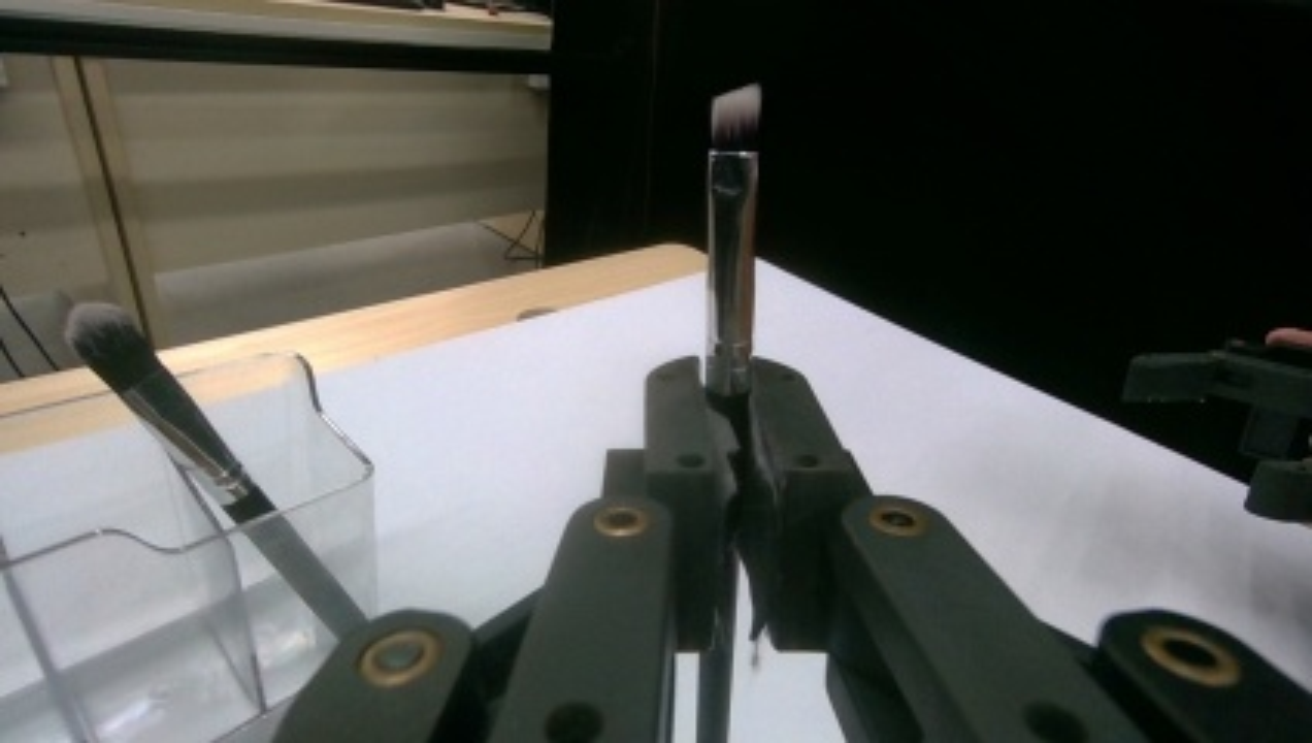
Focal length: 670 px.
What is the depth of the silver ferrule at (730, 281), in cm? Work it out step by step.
True span ≈ 3.3 cm
Endpoints: (729, 394), (733, 153)
Span in the image = sqrt((733 - 729)^2 + (394 - 153)^2) = 241 px
Distance = focal length * true span / span in the image = 670 * 3.3 / 241 = 9.2 cm
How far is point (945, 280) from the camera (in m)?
1.049
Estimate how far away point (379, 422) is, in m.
0.363
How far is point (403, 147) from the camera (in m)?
1.537
